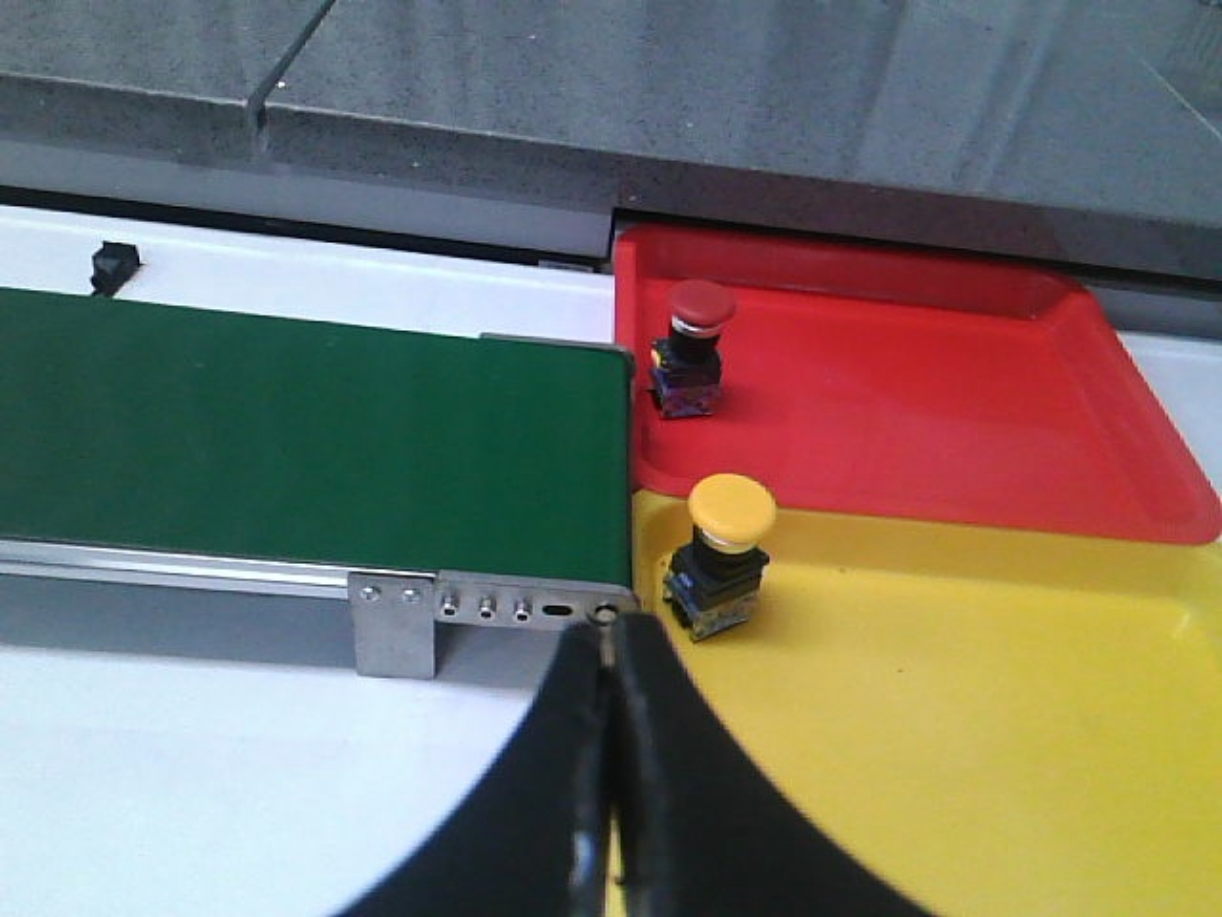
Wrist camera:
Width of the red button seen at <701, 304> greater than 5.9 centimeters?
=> No.
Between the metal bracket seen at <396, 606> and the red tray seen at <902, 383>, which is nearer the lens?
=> metal bracket
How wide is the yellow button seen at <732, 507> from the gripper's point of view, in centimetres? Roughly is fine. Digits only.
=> 4
